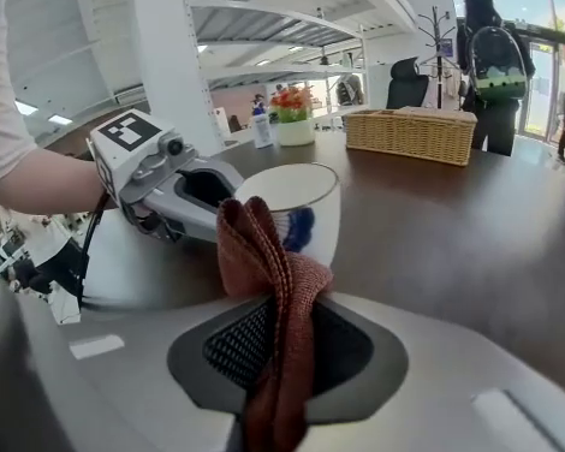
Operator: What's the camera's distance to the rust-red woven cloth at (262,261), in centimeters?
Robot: It's about 10.5 cm away.
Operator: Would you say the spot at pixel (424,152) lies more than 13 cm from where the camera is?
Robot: yes
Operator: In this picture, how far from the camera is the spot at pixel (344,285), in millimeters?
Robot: Roughly 159 mm.
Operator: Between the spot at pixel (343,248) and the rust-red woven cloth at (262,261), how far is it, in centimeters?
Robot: approx 11.8 cm
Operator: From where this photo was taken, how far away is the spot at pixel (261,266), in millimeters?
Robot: 104 mm.
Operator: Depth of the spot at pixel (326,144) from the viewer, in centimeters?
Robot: The camera is 50.1 cm from the spot at pixel (326,144).
